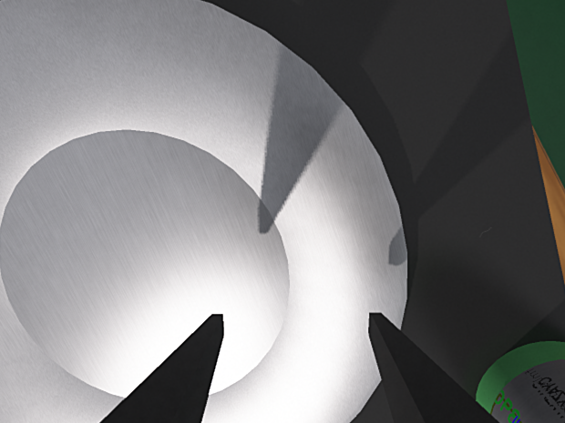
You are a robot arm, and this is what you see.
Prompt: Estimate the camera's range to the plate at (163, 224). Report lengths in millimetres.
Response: 176 millimetres

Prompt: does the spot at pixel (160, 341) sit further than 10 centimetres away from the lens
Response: yes

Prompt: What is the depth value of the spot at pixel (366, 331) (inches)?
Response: 6.8 inches

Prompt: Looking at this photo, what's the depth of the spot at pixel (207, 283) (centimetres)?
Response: 18.2 centimetres

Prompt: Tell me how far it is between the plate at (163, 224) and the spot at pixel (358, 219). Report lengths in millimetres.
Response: 95 millimetres

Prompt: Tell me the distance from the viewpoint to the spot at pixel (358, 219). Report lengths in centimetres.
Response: 16.1 centimetres

